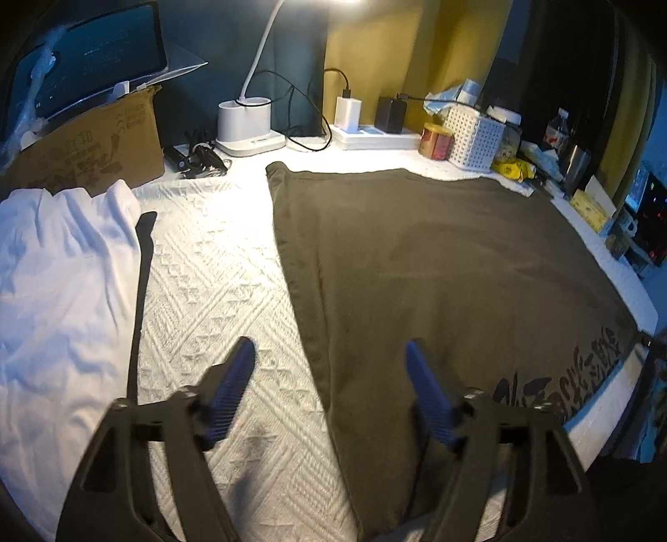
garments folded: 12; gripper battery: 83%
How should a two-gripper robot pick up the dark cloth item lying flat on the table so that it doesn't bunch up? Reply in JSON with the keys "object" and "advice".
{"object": "dark cloth item", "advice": "Pinch it gently at two separate points along one edge, then lift both points together slowly so the fabric stays spread out."}
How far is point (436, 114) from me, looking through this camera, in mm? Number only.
396
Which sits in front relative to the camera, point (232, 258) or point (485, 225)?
point (232, 258)
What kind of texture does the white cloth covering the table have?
A raised, quilted-looking geometric pattern
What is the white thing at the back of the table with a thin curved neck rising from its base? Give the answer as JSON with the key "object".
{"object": "desk lamp"}
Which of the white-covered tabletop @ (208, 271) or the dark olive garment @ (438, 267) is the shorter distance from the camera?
white-covered tabletop
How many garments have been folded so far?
So far, 12 garments have been folded.
